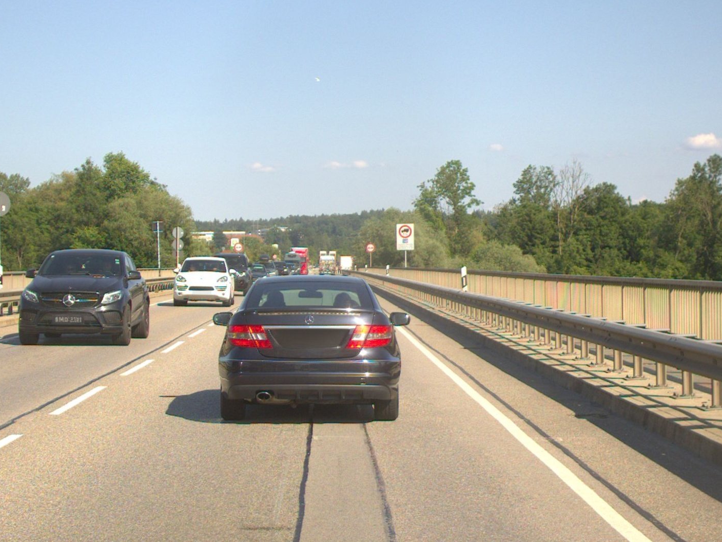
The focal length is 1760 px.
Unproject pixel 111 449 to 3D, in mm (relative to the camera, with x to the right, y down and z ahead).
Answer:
(-2025, 1439, 14242)

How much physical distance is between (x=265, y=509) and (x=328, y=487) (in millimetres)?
1194

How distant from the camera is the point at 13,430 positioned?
1594 centimetres

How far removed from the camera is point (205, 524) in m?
10.3

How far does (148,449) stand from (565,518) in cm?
467

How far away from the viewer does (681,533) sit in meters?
10.2

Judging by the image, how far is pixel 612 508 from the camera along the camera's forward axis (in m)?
11.1

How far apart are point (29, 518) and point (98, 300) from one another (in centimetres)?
2092

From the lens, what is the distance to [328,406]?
15438mm

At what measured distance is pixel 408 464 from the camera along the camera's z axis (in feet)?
44.0

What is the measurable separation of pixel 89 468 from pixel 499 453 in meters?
3.30

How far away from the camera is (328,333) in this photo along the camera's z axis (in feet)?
50.3

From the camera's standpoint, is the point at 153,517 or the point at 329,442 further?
the point at 329,442

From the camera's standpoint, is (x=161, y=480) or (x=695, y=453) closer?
(x=161, y=480)

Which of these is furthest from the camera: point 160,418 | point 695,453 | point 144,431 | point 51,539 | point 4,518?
point 160,418

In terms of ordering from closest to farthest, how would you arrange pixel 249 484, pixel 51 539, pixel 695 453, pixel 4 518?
pixel 51 539, pixel 4 518, pixel 249 484, pixel 695 453

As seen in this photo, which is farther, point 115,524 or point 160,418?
point 160,418

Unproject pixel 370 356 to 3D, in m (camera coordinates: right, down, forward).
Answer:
(0.08, 0.75, 15.50)

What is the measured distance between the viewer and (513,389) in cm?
2131

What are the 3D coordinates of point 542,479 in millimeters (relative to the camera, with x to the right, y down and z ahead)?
(1279, 1464, 12456)

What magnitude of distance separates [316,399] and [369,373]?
510 mm

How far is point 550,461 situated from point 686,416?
2563 millimetres

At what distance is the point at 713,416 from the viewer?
51.3ft
